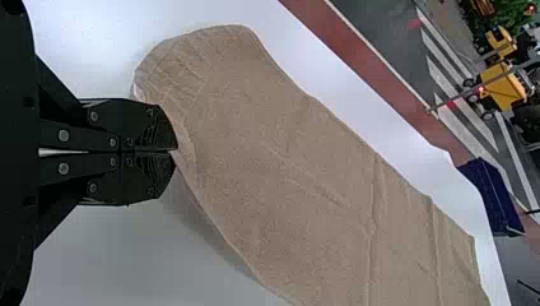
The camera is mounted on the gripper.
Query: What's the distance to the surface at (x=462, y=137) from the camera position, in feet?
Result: 13.0 feet
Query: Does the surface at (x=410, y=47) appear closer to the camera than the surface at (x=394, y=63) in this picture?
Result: no
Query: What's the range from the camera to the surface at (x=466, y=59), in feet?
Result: 21.3 feet
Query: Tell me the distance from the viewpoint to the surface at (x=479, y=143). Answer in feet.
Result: 14.4 feet
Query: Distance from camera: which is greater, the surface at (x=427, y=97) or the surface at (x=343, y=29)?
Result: the surface at (x=427, y=97)
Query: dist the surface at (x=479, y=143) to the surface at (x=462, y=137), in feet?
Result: 2.4 feet
